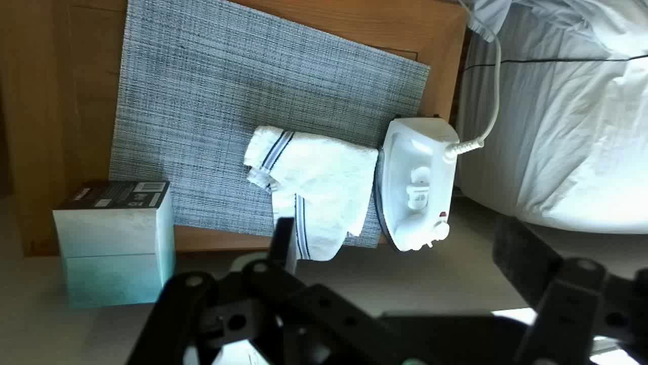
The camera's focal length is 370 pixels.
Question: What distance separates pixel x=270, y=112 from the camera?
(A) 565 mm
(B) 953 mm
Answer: (A) 565 mm

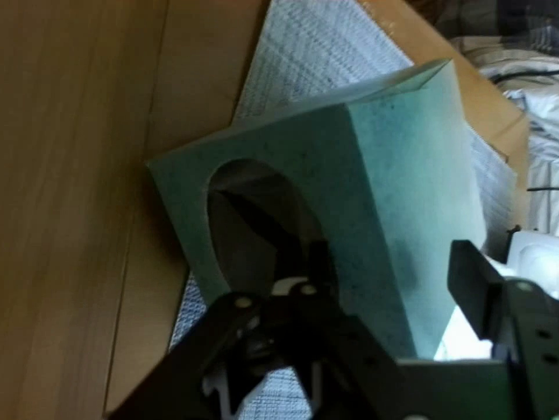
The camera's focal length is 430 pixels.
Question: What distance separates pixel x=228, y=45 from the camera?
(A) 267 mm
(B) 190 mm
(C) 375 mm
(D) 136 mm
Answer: (A) 267 mm

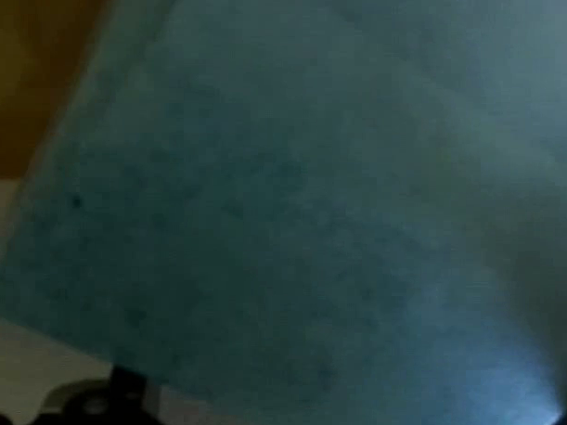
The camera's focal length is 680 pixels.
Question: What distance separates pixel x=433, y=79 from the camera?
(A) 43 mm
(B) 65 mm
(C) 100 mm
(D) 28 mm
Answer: (C) 100 mm

